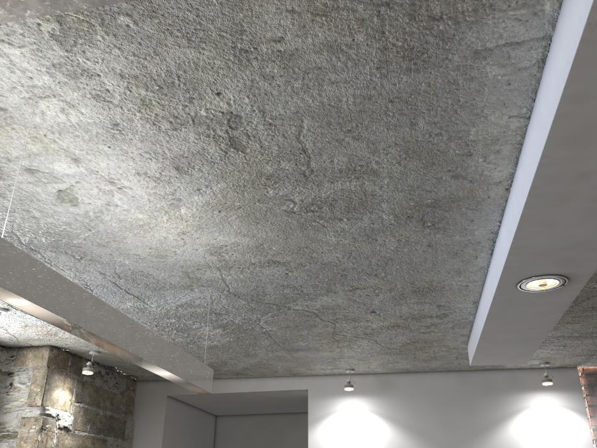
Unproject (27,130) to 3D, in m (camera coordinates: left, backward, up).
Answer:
(0.80, -1.66, 0.28)

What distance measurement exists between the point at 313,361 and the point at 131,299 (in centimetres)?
183

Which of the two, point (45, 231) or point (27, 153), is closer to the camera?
point (27, 153)

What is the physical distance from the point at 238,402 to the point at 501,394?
2423 mm

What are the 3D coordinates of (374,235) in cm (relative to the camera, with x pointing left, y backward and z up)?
(-31, -231, -5)

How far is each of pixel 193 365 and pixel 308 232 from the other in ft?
2.61

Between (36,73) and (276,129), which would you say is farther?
(276,129)

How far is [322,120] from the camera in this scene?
162cm

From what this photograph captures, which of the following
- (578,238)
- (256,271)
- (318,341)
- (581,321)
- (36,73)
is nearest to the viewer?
(36,73)

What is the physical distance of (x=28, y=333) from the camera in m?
3.71

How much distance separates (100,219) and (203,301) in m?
1.03

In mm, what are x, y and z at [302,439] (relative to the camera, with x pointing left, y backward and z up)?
(-47, -5994, -2283)

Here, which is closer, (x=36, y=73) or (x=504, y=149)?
(x=36, y=73)

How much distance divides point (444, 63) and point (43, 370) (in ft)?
11.7

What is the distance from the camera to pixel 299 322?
345cm

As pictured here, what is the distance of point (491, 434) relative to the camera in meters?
4.44

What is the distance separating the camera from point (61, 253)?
8.20 ft

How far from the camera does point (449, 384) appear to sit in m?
4.65

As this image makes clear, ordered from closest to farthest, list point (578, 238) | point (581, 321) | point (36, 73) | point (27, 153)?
1. point (36, 73)
2. point (27, 153)
3. point (578, 238)
4. point (581, 321)

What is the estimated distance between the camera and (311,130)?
1.66 metres

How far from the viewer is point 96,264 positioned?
2.62m

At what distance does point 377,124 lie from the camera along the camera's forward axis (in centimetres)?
163

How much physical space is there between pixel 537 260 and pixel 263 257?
1125 mm
